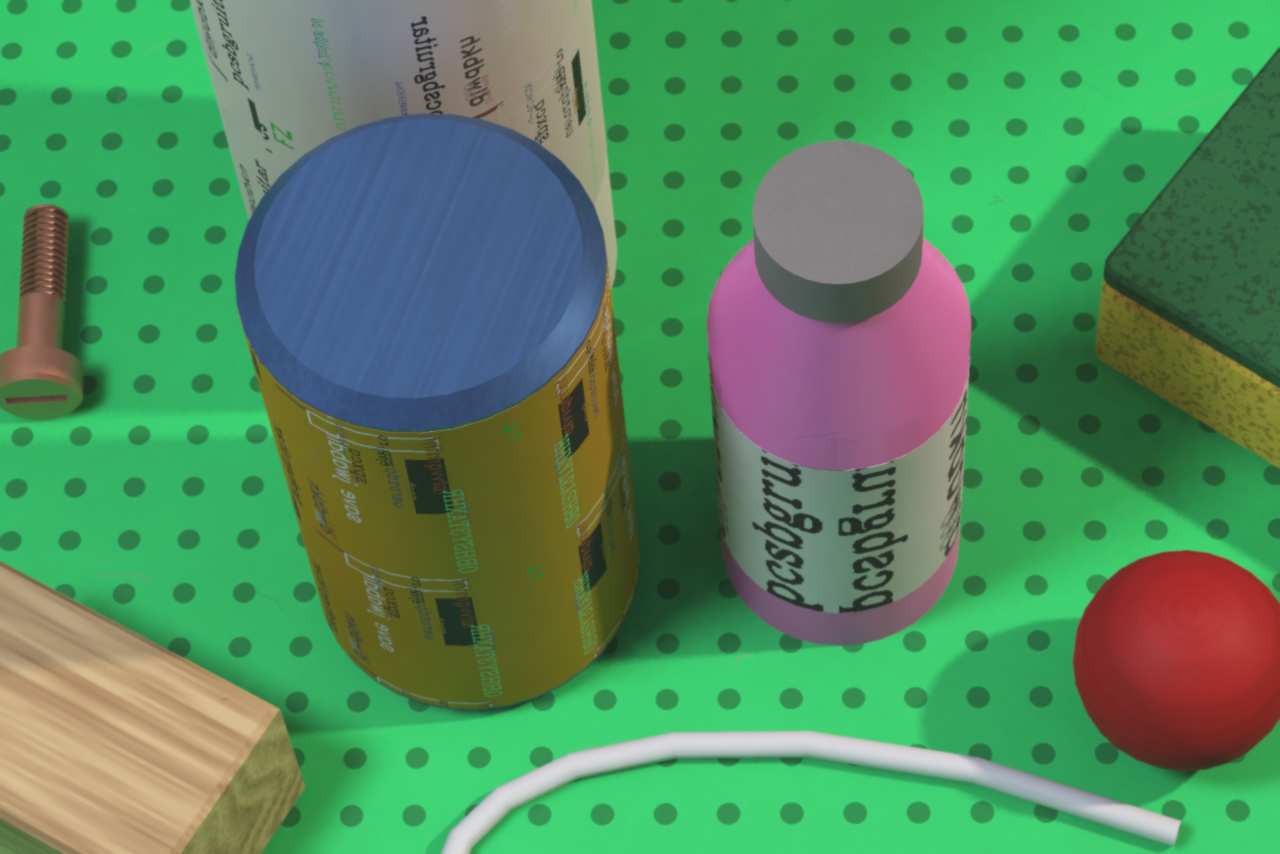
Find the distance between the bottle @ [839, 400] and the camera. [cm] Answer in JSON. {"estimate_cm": 64.8}
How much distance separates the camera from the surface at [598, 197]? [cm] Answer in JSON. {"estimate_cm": 73.8}
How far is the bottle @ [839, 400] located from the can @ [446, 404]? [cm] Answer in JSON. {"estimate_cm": 7.5}
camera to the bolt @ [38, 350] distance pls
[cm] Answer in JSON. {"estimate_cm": 75.0}
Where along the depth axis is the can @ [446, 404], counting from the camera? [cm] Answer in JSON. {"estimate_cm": 62.0}
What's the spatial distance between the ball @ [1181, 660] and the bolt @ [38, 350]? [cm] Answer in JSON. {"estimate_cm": 24.5}
